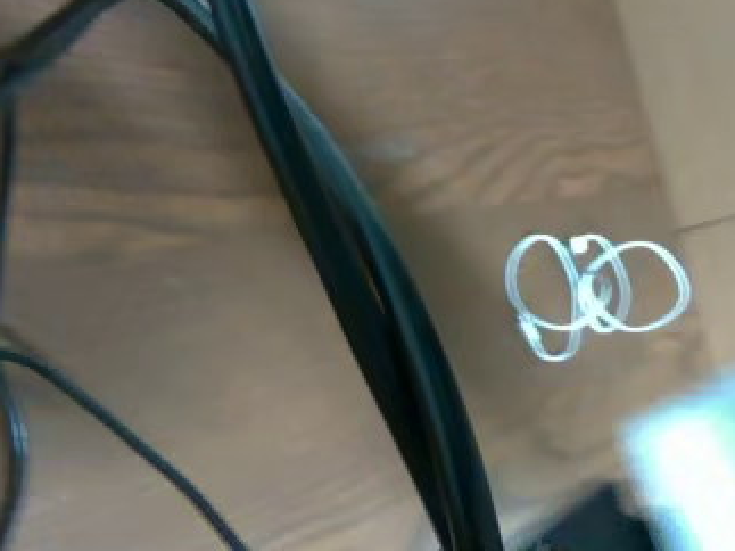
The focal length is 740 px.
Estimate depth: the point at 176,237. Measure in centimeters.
Somewhere near 37.9 cm.
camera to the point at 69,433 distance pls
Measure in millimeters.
That's 323 mm.
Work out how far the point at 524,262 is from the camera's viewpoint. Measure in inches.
Its depth is about 23.4 in.
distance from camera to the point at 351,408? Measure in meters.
Close to 0.428 m.
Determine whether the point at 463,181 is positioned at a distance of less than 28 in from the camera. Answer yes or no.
Yes.
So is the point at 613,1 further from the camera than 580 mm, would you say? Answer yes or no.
Yes.
